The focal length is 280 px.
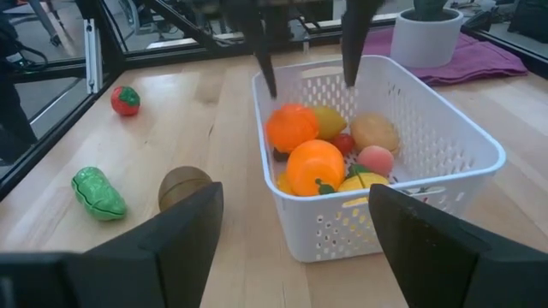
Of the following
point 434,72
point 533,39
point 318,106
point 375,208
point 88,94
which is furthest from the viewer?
point 533,39

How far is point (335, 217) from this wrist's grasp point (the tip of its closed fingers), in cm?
6.9

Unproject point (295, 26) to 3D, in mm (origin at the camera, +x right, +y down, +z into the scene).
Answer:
(49, -267, 591)

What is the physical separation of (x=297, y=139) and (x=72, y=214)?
24.2cm

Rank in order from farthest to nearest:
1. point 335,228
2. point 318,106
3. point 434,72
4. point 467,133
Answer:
1. point 434,72
2. point 318,106
3. point 467,133
4. point 335,228

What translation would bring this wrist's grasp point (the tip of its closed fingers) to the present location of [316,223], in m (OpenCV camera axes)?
(0.017, 0.026, 0.065)

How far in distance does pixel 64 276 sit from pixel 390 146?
28.7 centimetres

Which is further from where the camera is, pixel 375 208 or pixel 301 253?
pixel 301 253

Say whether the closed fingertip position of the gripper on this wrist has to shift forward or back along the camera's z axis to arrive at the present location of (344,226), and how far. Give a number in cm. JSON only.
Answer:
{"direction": "forward", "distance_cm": 6.7}

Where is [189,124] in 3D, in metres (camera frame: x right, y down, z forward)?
(-0.119, -0.040, 0.401)

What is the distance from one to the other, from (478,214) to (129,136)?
0.414 meters

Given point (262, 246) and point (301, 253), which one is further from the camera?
point (262, 246)

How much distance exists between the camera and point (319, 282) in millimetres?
201

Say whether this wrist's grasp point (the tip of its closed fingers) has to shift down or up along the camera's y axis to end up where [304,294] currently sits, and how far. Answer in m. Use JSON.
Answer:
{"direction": "down", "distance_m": 0.081}

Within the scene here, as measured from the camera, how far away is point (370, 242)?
195mm

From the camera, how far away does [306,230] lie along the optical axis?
0.182 metres

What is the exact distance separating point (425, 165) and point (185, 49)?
53.8 cm

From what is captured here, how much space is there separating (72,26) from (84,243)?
14.174 ft

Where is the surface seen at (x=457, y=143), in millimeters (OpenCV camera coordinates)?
(145, -7, 216)

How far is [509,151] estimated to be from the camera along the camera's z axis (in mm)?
290

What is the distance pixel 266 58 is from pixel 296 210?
14.0 cm

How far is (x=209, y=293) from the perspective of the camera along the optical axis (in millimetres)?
203

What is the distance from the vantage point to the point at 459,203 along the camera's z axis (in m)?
0.178

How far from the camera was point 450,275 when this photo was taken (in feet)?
0.218

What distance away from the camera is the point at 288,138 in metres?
0.277

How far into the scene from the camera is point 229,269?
0.218 meters

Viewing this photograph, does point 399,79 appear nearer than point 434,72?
Yes
